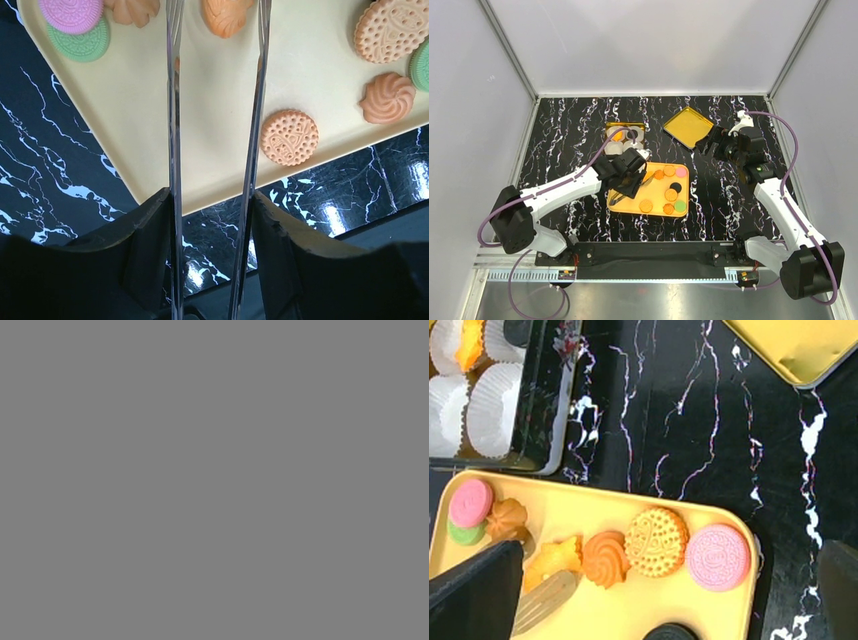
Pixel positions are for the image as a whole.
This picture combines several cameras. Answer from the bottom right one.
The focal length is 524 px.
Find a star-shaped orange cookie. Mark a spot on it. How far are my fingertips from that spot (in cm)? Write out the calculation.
Where the fingertips would meet: pixel (668, 553), depth ≈ 14.9 cm
Star-shaped orange cookie: pixel (559, 558), depth ≈ 39.8 cm
Forward = object depth - fingertip depth = 39.8 - 14.9 = 24.9 cm
Right of the fingertips ≈ -8.6 cm
Down from the fingertips ≈ 3.7 cm
Distance = √(forward² + right² + down²) = √(24.9² + (-8.6)² + 3.7²) = 26.6 cm
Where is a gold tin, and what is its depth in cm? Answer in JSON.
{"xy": [557, 360], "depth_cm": 41.7}
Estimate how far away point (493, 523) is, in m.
0.44
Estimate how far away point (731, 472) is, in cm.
35.7
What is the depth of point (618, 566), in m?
0.37
